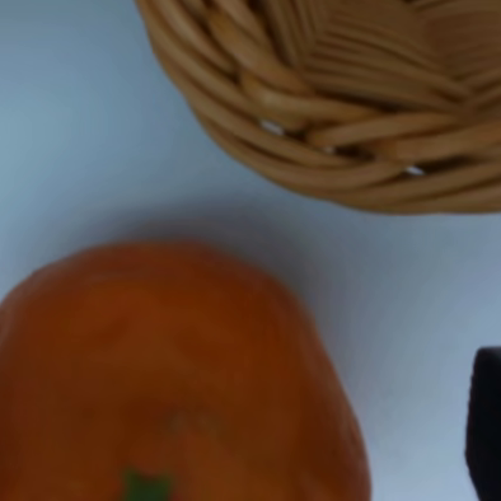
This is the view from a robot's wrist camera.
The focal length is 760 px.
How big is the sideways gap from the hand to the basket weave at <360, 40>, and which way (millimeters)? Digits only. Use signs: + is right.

26

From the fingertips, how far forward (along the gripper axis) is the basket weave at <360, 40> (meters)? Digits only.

0.015

